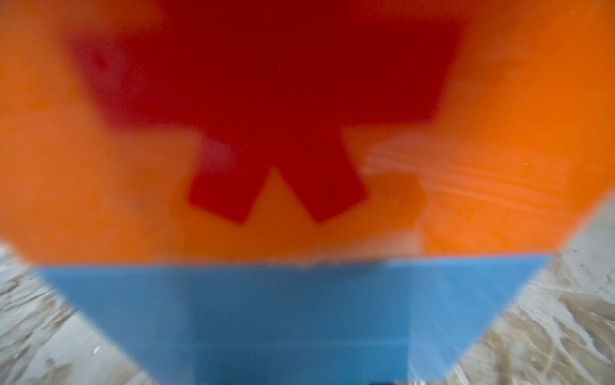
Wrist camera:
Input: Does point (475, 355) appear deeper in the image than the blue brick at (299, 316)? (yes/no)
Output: yes
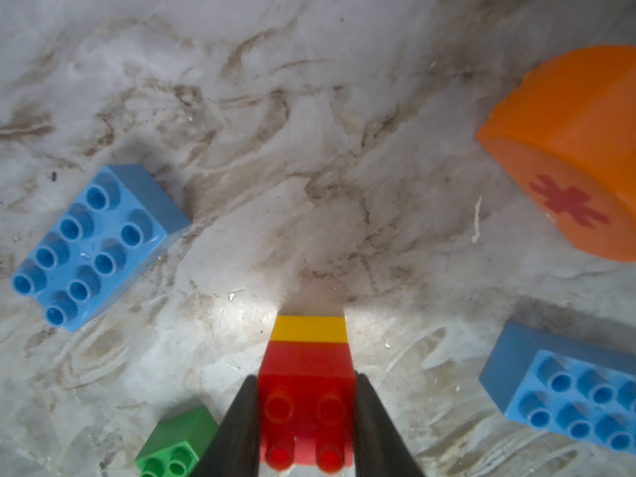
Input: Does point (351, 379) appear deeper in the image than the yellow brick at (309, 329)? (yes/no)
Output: no
